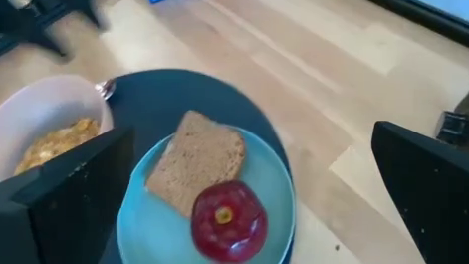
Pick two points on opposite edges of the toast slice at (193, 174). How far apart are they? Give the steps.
Real size ≈ 10.1 cm
Edge pixels: (175, 207), (222, 125)
Size in pixels = sqrt((222 - 175)^2 + (207 - 125)^2) = 95 px
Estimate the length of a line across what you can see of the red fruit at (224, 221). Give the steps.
Real size ≈ 6.3 cm
Edge pixels: (191, 221), (267, 221)
Size in pixels = 267 - 191 = 76 px
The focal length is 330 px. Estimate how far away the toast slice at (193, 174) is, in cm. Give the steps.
Depth = focal length * real size / size in pixels = 330 * 10.1 / 95 = 35.1 cm
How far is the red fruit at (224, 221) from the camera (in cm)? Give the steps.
Depth = focal length * real size / size in pixels = 330 * 6.3 / 76 = 27.4 cm
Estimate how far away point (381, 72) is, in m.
0.408
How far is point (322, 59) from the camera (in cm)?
43.8
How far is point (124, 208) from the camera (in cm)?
34.9
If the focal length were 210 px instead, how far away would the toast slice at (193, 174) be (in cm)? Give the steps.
Depth = focal length * real size / size in pixels = 210 * 10.1 / 95 = 22.3 cm
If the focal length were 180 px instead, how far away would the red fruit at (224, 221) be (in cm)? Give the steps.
Depth = focal length * real size / size in pixels = 180 * 6.3 / 76 = 14.9 cm
